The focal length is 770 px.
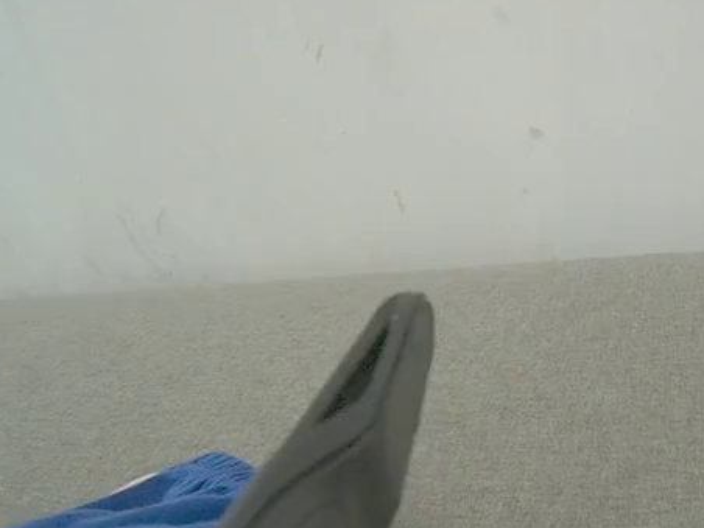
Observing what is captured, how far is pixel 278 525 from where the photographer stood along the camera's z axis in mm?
78

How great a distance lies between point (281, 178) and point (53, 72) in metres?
0.199

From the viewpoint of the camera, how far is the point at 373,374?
96 mm

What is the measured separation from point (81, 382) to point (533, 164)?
0.325 meters

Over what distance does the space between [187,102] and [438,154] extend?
20.7 centimetres

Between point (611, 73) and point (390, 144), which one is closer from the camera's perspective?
point (611, 73)

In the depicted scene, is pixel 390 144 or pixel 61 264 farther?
pixel 61 264

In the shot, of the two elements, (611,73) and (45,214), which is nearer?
(611,73)

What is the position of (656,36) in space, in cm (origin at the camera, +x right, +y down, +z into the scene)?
(20.3, -15.7, 49.1)

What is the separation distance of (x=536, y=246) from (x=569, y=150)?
0.300ft

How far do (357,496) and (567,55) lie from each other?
1.622ft

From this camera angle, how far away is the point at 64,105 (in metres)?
0.717

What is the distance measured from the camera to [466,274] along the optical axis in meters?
0.488

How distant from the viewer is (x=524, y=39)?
0.531 metres

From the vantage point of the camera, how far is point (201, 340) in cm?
49.0

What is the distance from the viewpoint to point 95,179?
2.457 ft

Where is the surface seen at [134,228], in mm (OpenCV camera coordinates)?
(-185, -33, 763)

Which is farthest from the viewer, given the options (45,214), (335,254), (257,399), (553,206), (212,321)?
(45,214)

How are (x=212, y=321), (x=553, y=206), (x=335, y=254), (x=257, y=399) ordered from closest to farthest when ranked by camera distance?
(x=257, y=399) → (x=212, y=321) → (x=553, y=206) → (x=335, y=254)

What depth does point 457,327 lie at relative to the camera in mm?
420

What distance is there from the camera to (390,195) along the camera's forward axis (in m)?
0.643

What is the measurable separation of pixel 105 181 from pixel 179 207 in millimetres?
69

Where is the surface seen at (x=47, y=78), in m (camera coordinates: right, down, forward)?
(-0.239, -0.152, 0.708)
